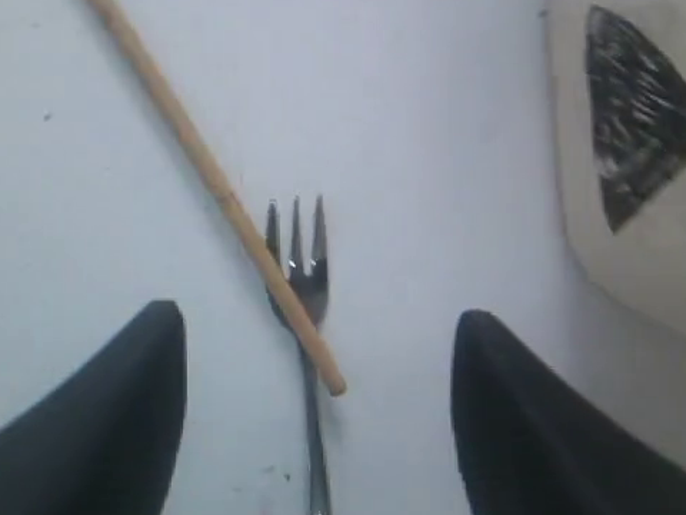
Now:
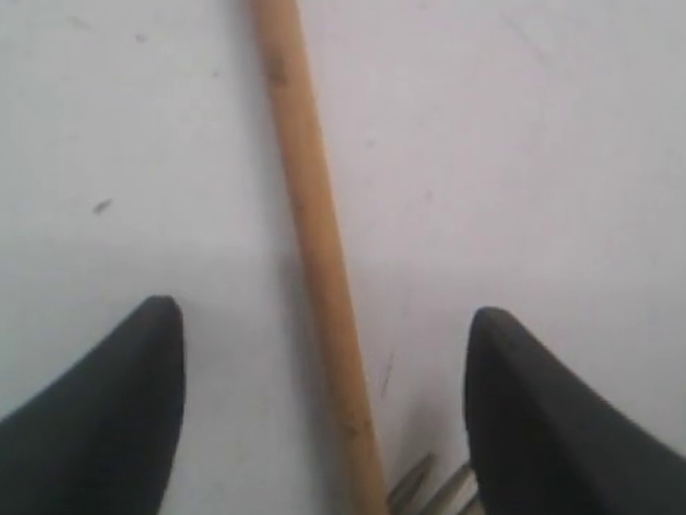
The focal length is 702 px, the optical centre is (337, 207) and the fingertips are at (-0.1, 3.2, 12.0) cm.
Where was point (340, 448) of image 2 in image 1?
[223, 215]
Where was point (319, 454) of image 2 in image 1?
[223, 244]
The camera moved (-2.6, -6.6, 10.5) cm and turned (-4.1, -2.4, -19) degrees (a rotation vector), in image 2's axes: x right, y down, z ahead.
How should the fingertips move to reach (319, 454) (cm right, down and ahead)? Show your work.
In image 1: (223, 244)
Lens distortion: small
Without the rotation = (223, 244) rotated by (4.1, 2.4, 19) degrees = (255, 160)
Shift in y = 160 - 454 = -294 px
Pixels from centre = 160 - 207 = -47 px
Depth = (focal length * move down - pixels from centre * move ahead) / shift = (702 * (-6.6) - (-47) * 10.5) / (-294) = (-4633.2 - (-493.5)) / (-294) = -4139.7 / (-294) = 14.1 cm
Right of the camera = (x - centre x) * depth / focal length = (319 - 337) * 14.1 / 702 = -0.4 cm
Down from the camera = (y - centre y) * depth / focal length = (454 - 207) * 14.1 / 702 = 5.0 cm
From the fingertips = (right, down, depth) - fingertips = (-0.4, 5.0, 14.1) - (-0.1, 3.2, 12.0) = (-0.3, 1.8, 2.1) cm
If I closed now, would that point be between the fingertips? no
